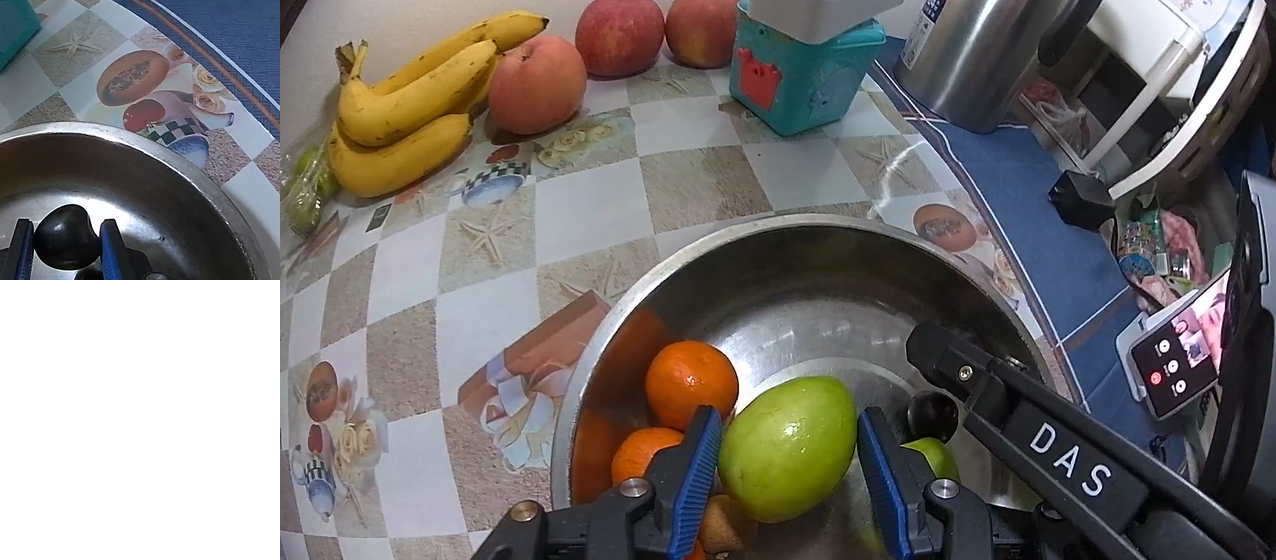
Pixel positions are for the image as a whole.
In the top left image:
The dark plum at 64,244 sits eleven centimetres from the camera.
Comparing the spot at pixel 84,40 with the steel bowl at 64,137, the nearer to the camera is the steel bowl at 64,137.
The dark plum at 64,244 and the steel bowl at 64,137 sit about six centimetres from each other.
